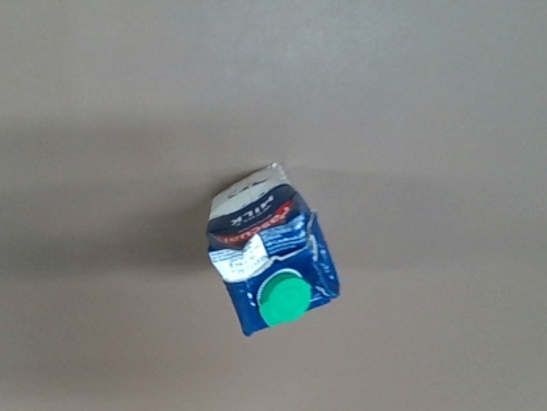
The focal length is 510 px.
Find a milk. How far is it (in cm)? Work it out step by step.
Pixel: (268, 265)
Opposite edges: (216, 272), (318, 225)
Size in pixels = √((318 − 216)² + (272 − 225)²) = 112 px
Real size ≈ 7.3 cm
Distance from the camera = focal length × real size / size in pixels = 510 × 7.3 / 112 = 33.2 cm
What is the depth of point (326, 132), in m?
0.470
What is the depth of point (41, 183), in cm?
48.9
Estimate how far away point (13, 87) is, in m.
0.459
